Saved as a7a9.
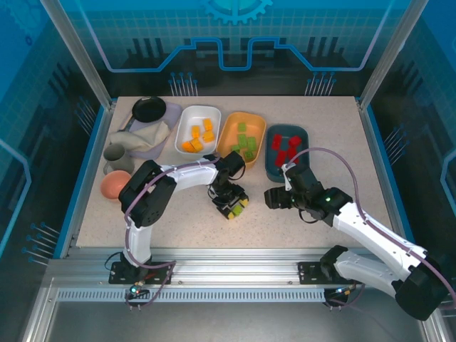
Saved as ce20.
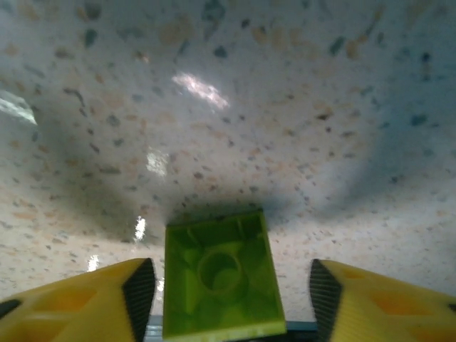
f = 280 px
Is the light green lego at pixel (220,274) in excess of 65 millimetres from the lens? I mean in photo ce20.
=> Yes
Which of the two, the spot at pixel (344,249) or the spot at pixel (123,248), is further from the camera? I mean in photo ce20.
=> The spot at pixel (344,249)
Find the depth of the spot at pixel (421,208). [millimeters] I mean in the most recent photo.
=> 98 millimetres
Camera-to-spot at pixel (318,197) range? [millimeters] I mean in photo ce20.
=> 83 millimetres
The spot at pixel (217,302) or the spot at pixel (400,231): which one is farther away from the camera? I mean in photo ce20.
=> The spot at pixel (400,231)
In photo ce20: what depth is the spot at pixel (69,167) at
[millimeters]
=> 61 millimetres
